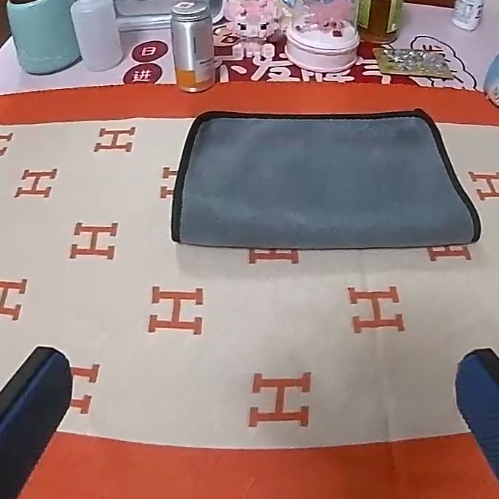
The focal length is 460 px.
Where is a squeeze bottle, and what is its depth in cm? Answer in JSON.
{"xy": [95, 28], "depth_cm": 57.5}
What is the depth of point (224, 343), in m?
0.373
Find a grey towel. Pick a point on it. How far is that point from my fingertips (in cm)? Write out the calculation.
Where the fingertips would meet: at (258, 343), depth ≈ 13.1 cm
Grey towel: at (318, 181), depth ≈ 46.7 cm
Ahead = object depth − fingertip depth = 46.7 − 13.1 = 33.6 cm
Right of the fingertips ≈ 6.1 cm
Down from the fingertips ≈ -7.7 cm
Distance = √(ahead² + right² + down²) = √(33.6² + 6.1² + (-7.7)²) = 35.0 cm
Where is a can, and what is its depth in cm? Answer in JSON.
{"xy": [193, 47], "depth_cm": 53.4}
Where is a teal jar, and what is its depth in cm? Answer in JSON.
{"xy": [43, 25], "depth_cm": 56.2}
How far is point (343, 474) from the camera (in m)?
0.304
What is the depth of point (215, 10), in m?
0.671
